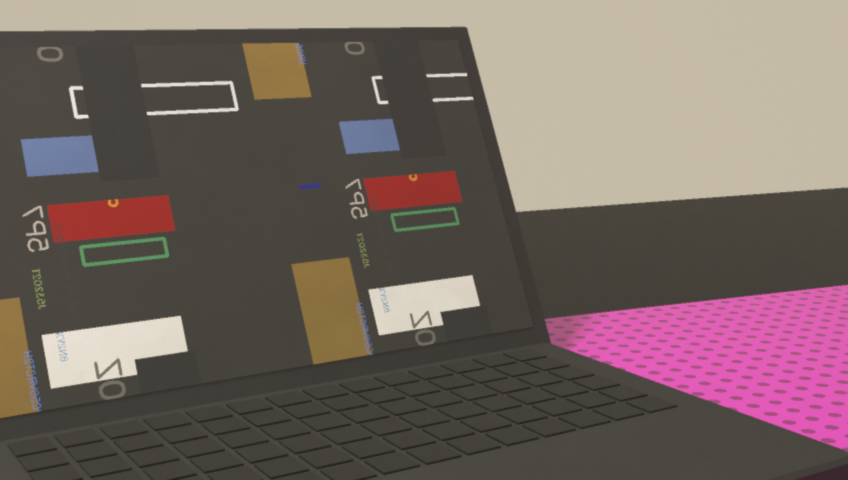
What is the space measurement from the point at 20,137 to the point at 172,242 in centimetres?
8.2

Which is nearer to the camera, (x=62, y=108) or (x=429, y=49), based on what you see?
(x=62, y=108)

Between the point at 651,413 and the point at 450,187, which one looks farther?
the point at 450,187

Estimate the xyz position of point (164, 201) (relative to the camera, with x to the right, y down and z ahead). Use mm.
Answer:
(-121, -18, 552)

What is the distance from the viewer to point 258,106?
0.590 metres

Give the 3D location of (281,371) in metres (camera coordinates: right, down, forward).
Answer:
(-0.067, 0.062, 0.554)

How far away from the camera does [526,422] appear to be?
1.651 feet

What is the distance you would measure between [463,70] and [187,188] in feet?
0.595

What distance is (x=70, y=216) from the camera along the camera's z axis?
52.8 cm

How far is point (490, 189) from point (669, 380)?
0.140 metres

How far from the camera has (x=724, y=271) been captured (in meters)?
3.865

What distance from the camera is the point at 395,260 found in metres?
0.601

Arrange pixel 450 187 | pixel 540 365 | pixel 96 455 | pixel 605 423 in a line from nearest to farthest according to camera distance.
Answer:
1. pixel 96 455
2. pixel 605 423
3. pixel 540 365
4. pixel 450 187

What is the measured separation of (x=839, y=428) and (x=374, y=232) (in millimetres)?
240

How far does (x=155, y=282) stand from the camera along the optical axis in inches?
21.17

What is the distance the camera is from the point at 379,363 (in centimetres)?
58.0

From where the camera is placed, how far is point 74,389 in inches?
19.94
